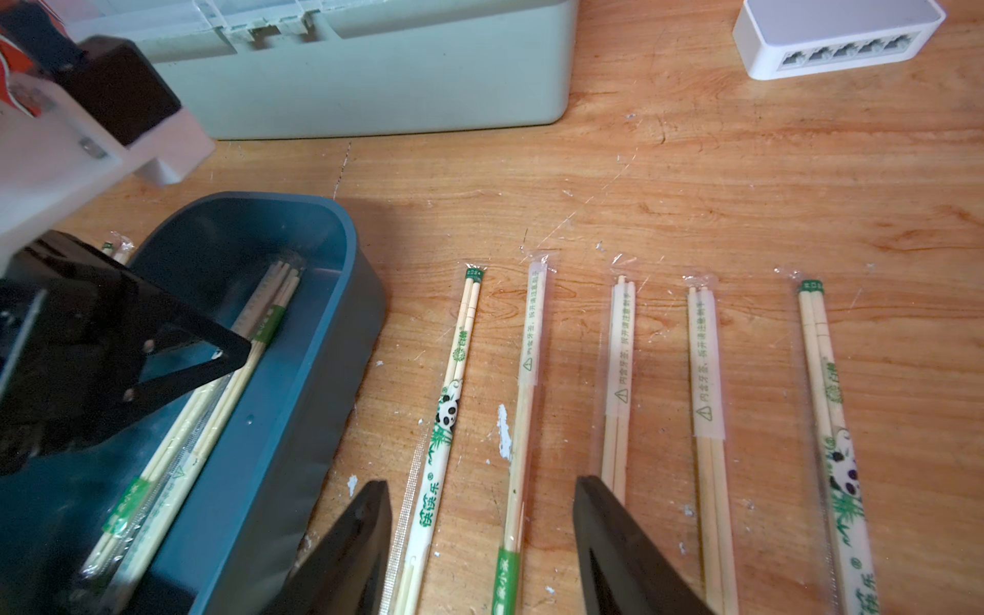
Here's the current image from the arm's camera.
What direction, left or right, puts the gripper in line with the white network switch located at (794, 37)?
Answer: right
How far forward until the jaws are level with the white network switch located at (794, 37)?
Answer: 236 mm
